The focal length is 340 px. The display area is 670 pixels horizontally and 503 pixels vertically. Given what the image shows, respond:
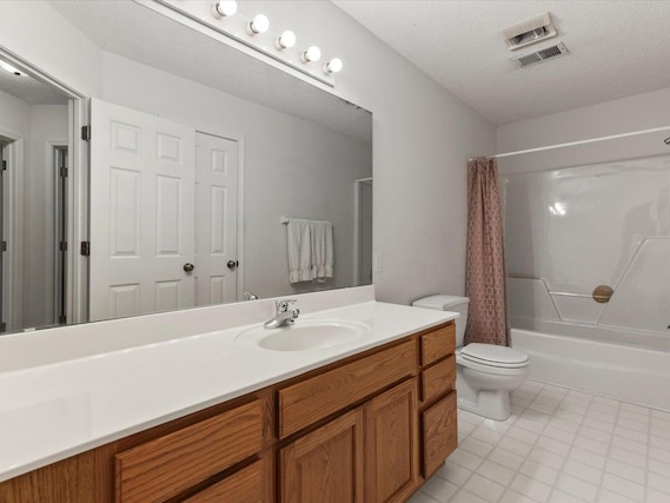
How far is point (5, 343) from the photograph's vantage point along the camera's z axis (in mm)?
883

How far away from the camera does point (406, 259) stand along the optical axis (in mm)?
2344

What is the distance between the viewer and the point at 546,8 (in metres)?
1.90

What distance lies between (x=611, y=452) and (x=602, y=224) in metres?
1.99

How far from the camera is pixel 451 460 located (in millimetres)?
1783

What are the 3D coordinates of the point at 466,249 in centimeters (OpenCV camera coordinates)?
(116, -2, 305)

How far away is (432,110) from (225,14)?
1.77m

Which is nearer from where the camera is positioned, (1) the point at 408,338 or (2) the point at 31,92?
(2) the point at 31,92

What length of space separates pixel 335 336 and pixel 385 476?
0.54m

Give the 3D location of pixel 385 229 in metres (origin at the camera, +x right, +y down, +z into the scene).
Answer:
(0.32, -0.14, 2.17)

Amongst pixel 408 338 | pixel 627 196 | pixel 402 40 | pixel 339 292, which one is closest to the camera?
pixel 408 338

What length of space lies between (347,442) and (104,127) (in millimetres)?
1249

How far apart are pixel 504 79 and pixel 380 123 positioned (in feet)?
4.16

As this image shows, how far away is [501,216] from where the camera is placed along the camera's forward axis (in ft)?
9.73

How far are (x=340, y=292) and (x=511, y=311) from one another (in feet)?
7.97

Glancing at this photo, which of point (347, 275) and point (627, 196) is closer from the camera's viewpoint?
point (347, 275)

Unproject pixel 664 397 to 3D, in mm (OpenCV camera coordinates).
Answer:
(2162, 959, 2311)

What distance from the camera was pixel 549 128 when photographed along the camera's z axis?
3.42 meters

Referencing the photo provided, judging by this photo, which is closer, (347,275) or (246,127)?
(246,127)

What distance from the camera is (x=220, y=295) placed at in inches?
53.2

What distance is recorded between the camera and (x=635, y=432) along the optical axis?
2.03m

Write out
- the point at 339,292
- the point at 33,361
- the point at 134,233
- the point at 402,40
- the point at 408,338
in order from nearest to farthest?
1. the point at 33,361
2. the point at 134,233
3. the point at 408,338
4. the point at 339,292
5. the point at 402,40

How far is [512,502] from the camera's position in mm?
1476
